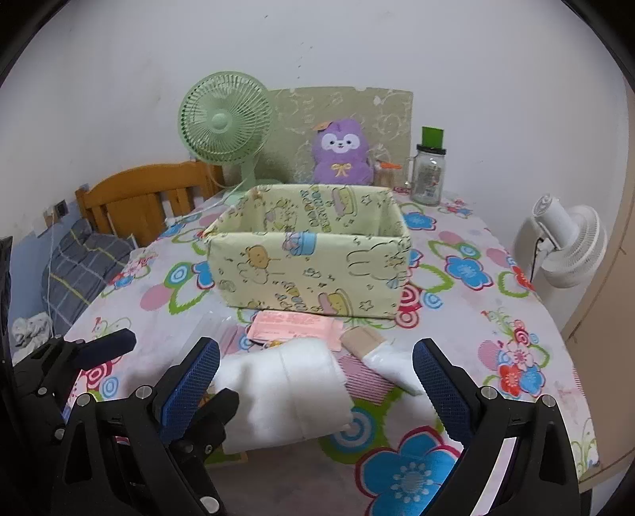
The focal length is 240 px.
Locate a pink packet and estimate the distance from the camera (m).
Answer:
[296,328], 0.237 m

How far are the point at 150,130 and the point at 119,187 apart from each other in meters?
0.30

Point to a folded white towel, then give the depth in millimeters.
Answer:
[284,391], 145 millimeters

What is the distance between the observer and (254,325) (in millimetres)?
246

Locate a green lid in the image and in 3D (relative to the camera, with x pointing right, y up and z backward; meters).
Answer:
[432,137], at (0.259, 0.296, -0.437)

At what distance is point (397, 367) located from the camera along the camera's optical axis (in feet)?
0.61

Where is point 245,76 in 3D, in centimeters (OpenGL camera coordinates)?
(-13.9, 38.8, -35.7)

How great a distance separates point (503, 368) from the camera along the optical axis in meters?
0.18

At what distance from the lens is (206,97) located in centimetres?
37.1

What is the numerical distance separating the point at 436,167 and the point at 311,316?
44.8cm

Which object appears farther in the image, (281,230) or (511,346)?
(281,230)

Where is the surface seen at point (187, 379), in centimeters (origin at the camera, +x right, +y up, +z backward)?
(-4.8, -4.0, -7.7)

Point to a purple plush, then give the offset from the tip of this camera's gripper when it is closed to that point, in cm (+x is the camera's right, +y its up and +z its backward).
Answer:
[343, 153], offset (6.4, 31.0, -38.8)

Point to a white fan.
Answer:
(566, 242)

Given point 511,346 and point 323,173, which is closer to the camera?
point 511,346

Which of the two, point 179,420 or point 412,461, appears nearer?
point 179,420

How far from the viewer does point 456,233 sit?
408mm

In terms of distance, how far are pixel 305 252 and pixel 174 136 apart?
761 millimetres

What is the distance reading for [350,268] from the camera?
0.21m

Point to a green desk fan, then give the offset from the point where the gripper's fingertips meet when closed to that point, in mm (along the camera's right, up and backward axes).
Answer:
(224, 127), offset (-184, 327, -277)

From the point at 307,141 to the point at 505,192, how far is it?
633 millimetres

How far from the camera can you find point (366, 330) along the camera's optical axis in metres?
0.23

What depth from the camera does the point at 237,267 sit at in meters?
0.23
